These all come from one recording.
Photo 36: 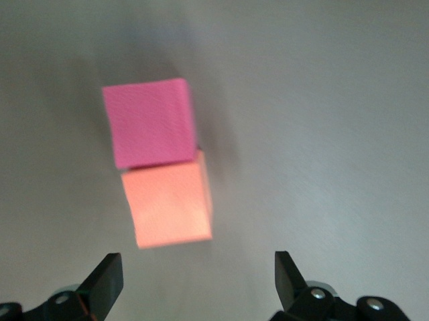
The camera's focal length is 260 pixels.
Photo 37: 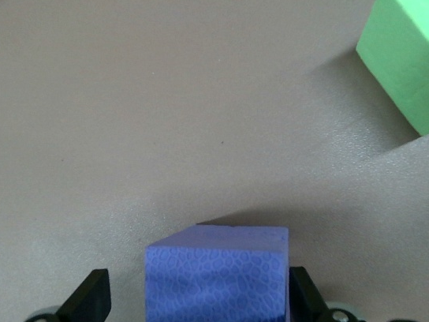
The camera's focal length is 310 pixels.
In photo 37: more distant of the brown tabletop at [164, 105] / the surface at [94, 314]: brown tabletop at [164, 105]
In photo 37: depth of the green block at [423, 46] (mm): 111
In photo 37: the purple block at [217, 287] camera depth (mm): 117
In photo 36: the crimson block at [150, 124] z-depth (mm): 191
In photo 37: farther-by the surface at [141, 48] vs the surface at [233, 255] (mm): 92
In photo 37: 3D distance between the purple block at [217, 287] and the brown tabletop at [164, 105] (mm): 124
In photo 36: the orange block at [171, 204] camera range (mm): 198
